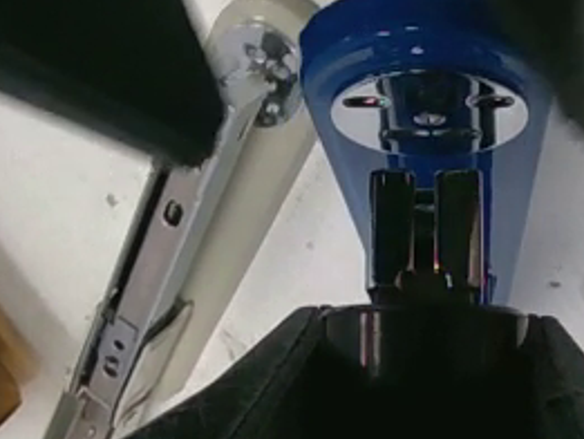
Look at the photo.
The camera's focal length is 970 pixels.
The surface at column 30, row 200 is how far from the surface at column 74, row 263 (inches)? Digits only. 1.0
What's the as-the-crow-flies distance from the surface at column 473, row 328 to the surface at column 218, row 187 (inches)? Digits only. 6.2
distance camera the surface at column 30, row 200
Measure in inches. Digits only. 13.2
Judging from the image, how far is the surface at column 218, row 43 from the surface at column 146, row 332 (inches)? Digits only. 3.6
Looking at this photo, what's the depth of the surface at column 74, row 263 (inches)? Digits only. 13.4
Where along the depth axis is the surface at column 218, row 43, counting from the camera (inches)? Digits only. 10.4
